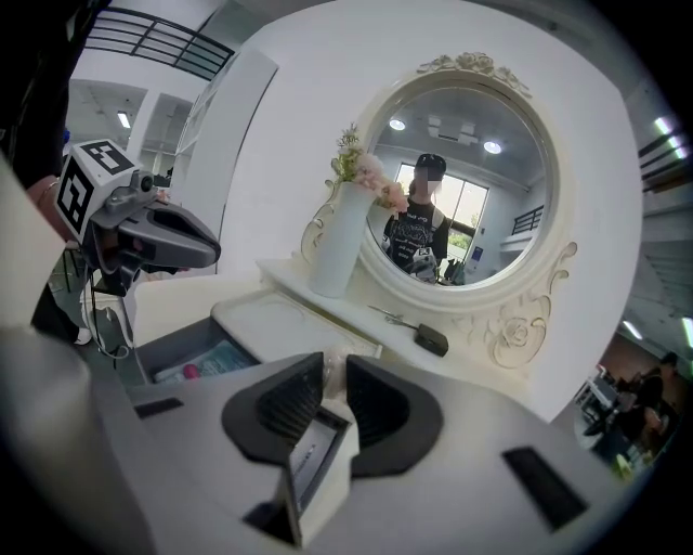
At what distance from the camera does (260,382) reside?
0.060 meters

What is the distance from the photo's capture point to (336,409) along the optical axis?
0.143 m

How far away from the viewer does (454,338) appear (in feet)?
0.996

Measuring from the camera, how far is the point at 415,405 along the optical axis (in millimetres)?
47

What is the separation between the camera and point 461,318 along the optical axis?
0.295 meters

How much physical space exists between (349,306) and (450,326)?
0.228 metres

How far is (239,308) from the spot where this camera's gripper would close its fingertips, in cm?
20.2

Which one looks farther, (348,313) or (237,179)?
(237,179)

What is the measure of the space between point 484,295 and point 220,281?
640 mm

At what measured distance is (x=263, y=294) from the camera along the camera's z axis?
0.294 m

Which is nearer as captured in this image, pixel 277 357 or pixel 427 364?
pixel 277 357

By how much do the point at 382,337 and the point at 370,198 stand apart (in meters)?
0.262

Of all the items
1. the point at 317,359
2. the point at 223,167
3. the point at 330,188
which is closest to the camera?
the point at 317,359

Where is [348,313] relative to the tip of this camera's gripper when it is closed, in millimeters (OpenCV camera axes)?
(20, 18, 208)

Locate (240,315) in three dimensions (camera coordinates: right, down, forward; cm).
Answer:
(-15.2, 5.9, 22.3)

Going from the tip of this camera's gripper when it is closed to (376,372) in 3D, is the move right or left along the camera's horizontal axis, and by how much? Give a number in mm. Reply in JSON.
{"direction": "right", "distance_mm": 25}

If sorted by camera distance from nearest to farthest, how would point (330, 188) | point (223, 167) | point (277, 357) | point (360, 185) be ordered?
point (277, 357), point (360, 185), point (330, 188), point (223, 167)

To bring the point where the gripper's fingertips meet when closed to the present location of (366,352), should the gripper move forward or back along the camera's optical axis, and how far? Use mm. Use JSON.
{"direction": "forward", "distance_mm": 136}

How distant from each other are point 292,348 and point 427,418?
0.644 ft

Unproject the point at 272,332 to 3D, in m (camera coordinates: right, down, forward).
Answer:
(-0.100, 0.079, 0.221)

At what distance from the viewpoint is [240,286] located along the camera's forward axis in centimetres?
42.2

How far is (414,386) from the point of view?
59 millimetres

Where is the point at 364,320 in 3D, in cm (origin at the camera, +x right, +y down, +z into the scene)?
(4.5, 8.3, 31.0)

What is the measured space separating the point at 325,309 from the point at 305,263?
194 millimetres

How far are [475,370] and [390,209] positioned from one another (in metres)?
0.425

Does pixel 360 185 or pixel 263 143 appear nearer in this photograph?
pixel 360 185

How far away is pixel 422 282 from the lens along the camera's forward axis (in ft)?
1.109
